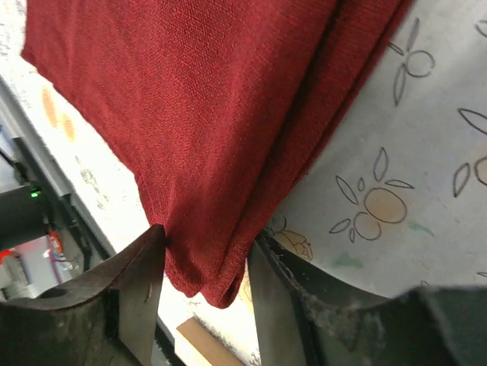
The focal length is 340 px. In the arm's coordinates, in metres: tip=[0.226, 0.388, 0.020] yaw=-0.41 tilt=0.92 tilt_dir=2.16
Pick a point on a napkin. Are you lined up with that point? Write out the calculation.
Napkin: at (216, 264)
Going straight down, the gripper lands at: (205, 231)
Error right in the image ≈ 0.015 m
Error up in the image ≈ -0.007 m
Image right, in the arm's axes = (cos(yaw), sin(yaw)) = (cos(-0.41), sin(-0.41)) = (0.917, -0.399)
Image up, in the arm's axes = (-sin(yaw), cos(yaw)) = (0.399, 0.917)
Move = error right · image right + error up · image up = 0.015 · (0.917, -0.399) + (-0.007) · (0.399, 0.917) = (0.011, -0.012) m
New position = tip + move = (0.226, 0.388) + (0.011, -0.012) = (0.237, 0.376) m
Length of the move = √(0.011² + (-0.012)²) = 0.016 m
Lined up (within 0.02 m)? 0.016 < 0.02, so yes
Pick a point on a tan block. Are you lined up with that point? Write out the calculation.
Tan block: at (216, 349)
Going straight down, the gripper lands at: (205, 231)
Error right in the image ≈ -0.008 m, ignoring height (the point only appears right of the landing spot because of the viewpoint)
Error up in the image ≈ -0.093 m
Image right, in the arm's axes = (cos(yaw), sin(yaw)) = (cos(-0.41), sin(-0.41)) = (0.917, -0.399)
Image up, in the arm's axes = (-sin(yaw), cos(yaw)) = (0.399, 0.917)
Move = error right · image right + error up · image up = -0.008 · (0.917, -0.399) + (-0.093) · (0.399, 0.917) = (-0.044, -0.082) m
New position = tip + move = (0.226, 0.388) + (-0.044, -0.082) = (0.182, 0.306) m
Length of the move = √((-0.044)² + (-0.082)²) = 0.093 m
Lined up (within 0.02 m)? 0.093 ≥ 0.02, so no
